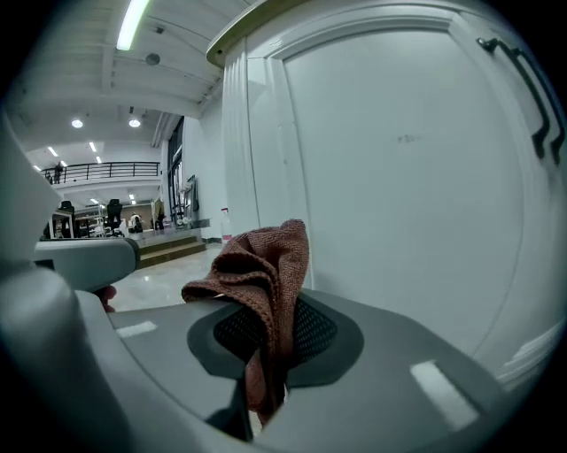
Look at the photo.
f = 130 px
the depth at the spot at (378,242)? Tell me briefly.
Answer:
That's 3.3 inches.
please estimate depth for the spot at (335,217)
Tell me briefly.
Answer:
That's 3.9 inches.
Estimate the camera's range to the spot at (290,287). Tell me briefly.
Answer:
Its depth is about 3.2 inches.
depth from camera for the spot at (300,198)
Tell me briefly.
Answer:
Around 4.3 inches.
